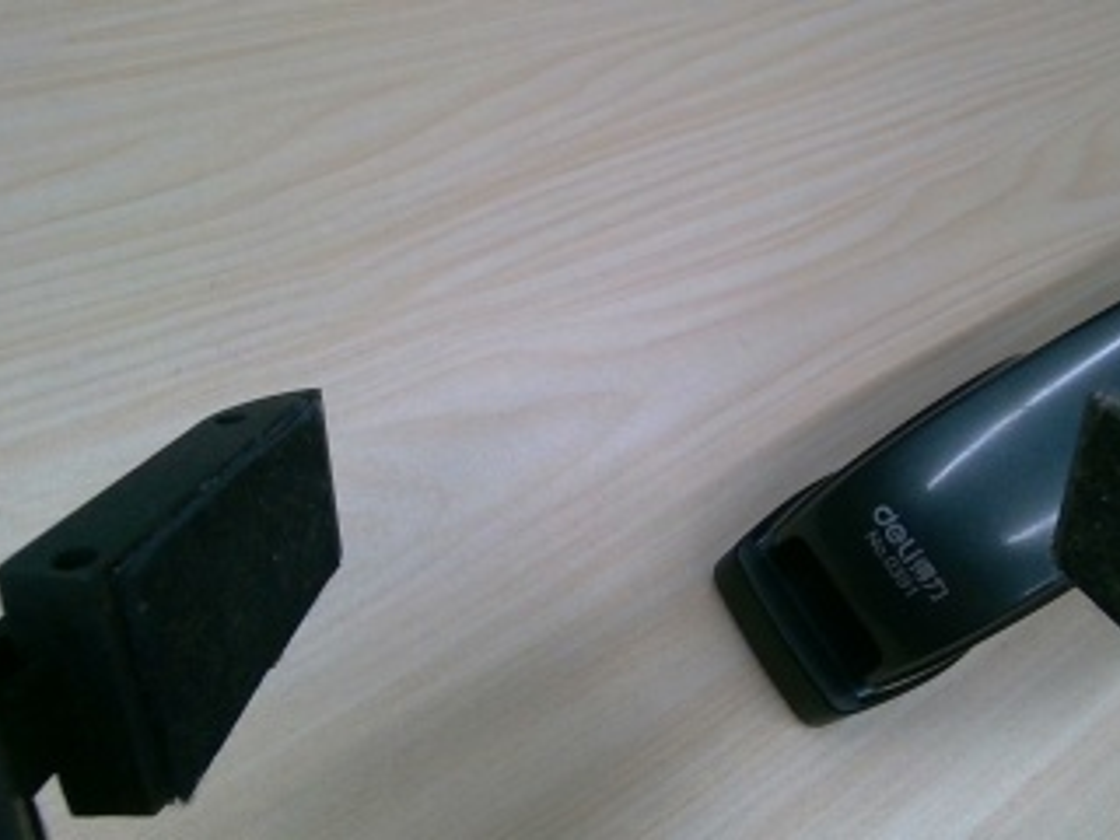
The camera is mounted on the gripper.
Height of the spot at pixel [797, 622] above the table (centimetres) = 1.5
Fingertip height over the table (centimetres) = 8.4
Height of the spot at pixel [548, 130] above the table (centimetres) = 0.0
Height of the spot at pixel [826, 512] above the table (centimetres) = 3.5
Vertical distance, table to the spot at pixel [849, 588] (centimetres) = 3.2
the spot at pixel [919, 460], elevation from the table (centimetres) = 4.5
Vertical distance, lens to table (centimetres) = 17.9
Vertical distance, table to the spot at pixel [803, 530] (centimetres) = 2.8
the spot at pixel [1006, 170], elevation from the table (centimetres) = 0.0
